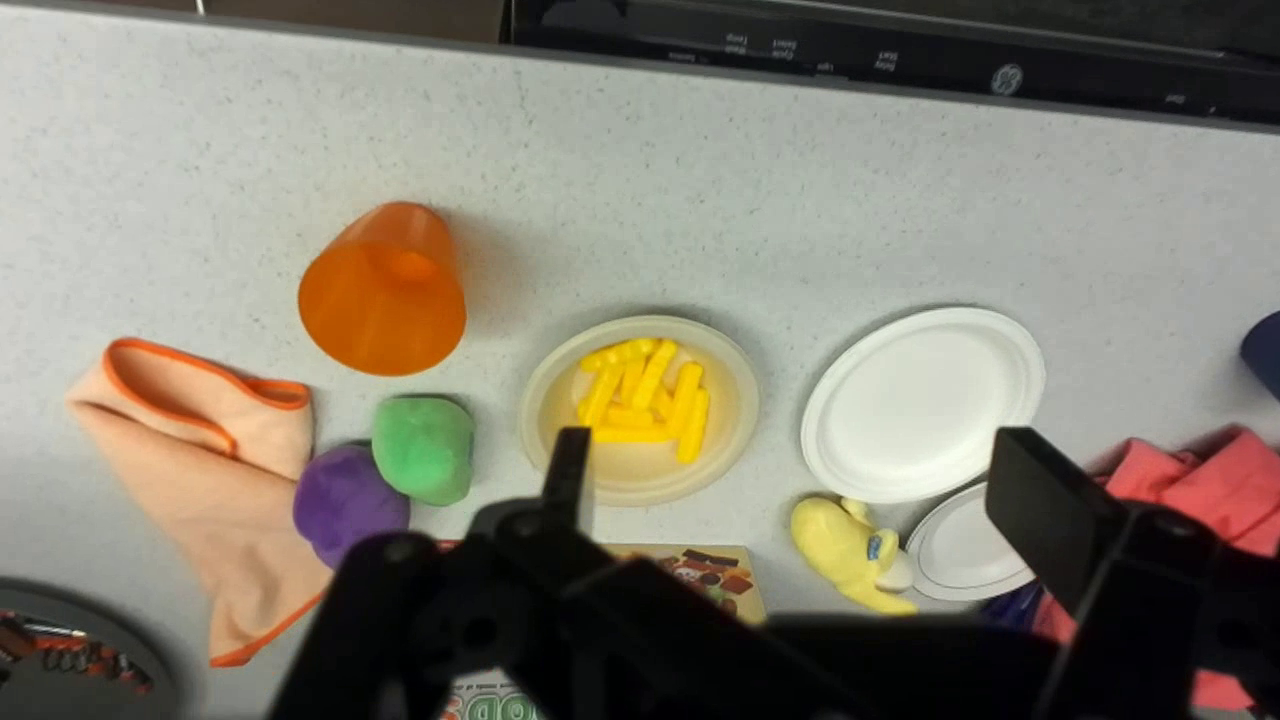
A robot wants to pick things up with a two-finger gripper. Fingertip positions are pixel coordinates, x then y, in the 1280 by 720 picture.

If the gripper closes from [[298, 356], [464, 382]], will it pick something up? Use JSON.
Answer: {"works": false, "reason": "misses"}

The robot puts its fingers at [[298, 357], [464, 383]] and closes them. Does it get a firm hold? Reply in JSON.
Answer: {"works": false, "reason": "misses"}

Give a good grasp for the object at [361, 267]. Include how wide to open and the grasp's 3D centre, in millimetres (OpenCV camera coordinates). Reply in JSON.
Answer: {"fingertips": [[300, 256], [476, 314]], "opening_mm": 90, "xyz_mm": [-130, -38, 381]}

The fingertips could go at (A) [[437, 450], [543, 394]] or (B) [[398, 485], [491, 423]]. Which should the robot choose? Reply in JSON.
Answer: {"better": "B", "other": "finger_hits_object"}

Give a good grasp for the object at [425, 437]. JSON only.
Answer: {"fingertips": [[364, 446], [482, 457]]}

